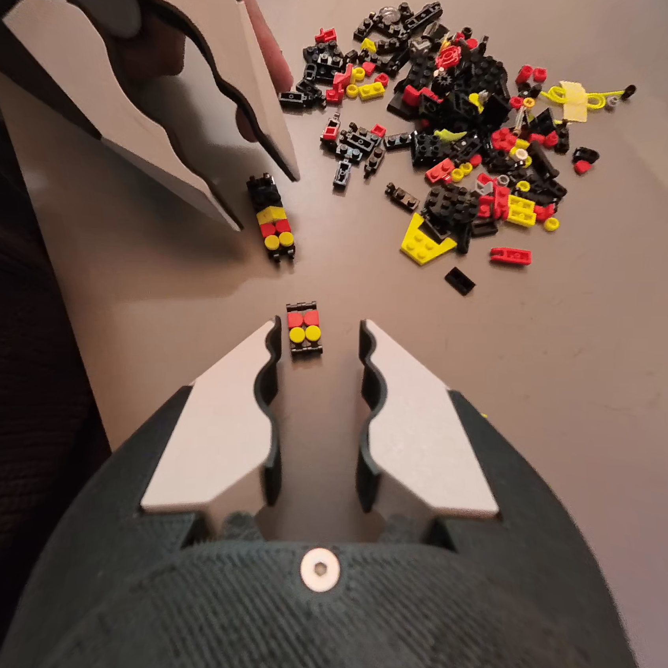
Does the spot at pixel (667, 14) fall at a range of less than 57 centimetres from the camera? Yes
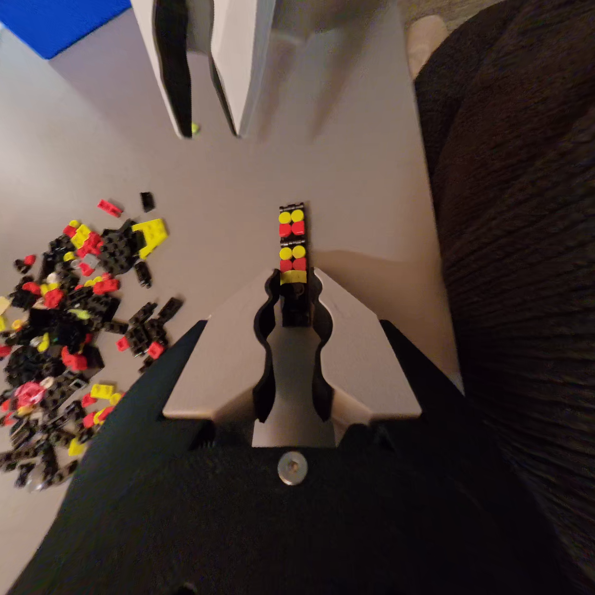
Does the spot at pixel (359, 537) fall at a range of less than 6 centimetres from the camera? Yes
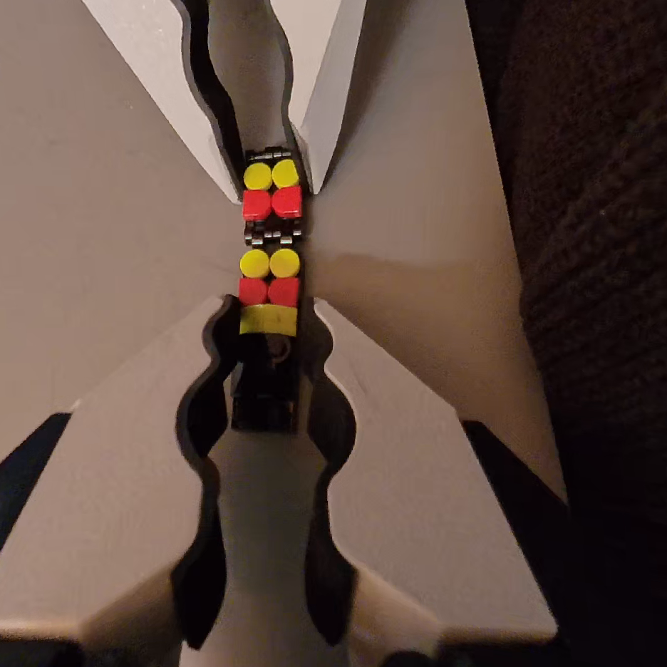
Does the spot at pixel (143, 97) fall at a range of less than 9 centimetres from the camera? No
